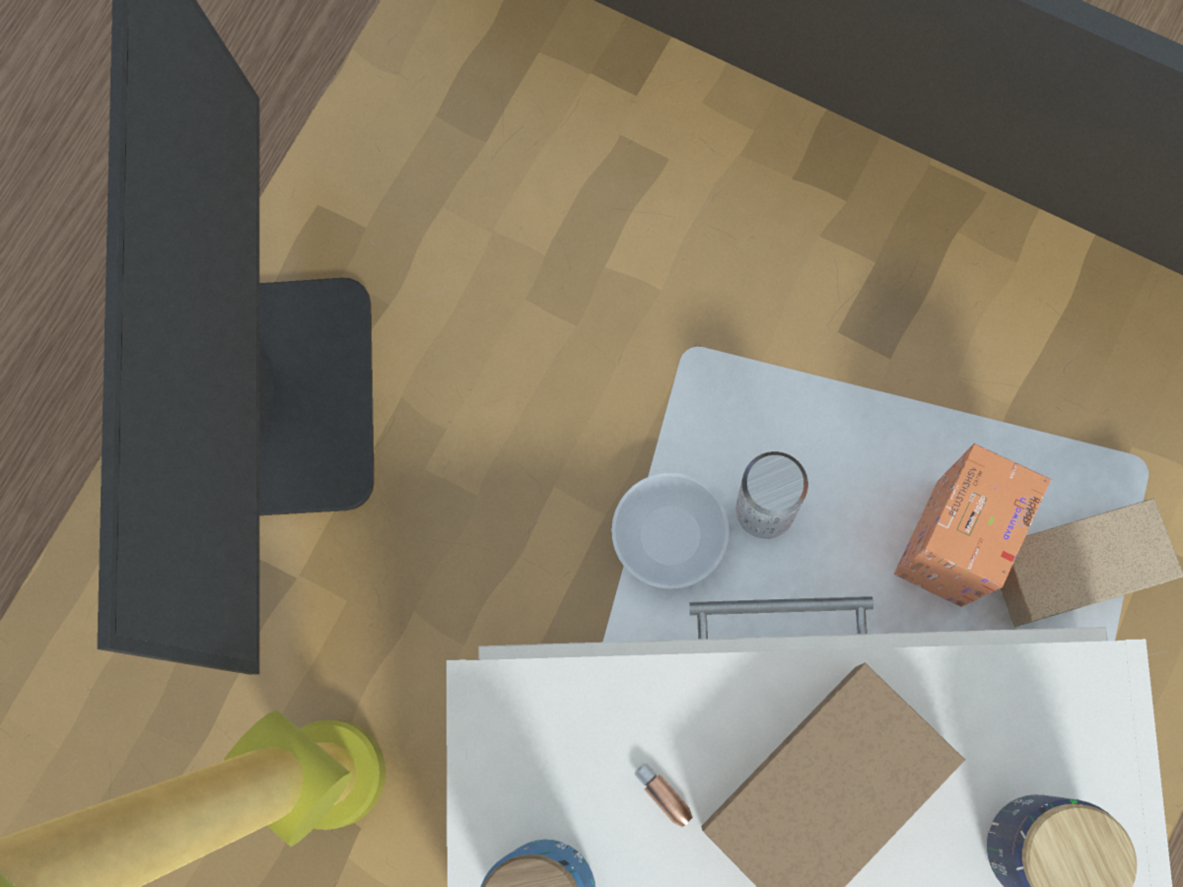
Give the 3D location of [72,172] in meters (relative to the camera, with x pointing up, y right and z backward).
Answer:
(0.453, -0.870, -2.386)

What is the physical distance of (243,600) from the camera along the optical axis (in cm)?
114.3

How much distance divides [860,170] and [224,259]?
586 mm

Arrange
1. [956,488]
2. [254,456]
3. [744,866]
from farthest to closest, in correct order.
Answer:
1. [254,456]
2. [956,488]
3. [744,866]

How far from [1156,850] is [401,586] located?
25.58 inches

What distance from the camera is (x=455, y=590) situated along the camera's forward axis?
127.0cm

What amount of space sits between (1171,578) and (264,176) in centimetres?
166.4

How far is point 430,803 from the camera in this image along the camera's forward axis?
4.046 feet

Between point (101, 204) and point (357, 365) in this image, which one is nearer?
point (357, 365)

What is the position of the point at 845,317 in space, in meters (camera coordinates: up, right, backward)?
(0.115, 0.232, -1.301)

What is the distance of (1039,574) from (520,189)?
584mm

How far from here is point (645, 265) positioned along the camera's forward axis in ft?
4.341

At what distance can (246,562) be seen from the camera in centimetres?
116.0

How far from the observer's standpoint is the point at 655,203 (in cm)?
133.5

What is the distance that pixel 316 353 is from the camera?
1314 millimetres

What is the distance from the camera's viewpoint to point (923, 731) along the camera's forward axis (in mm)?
998

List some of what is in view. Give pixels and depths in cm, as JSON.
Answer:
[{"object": "box", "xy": [972, 526], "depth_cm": 109.3}, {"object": "bowl", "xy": [670, 530], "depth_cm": 126.6}]

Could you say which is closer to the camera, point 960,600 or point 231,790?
point 231,790
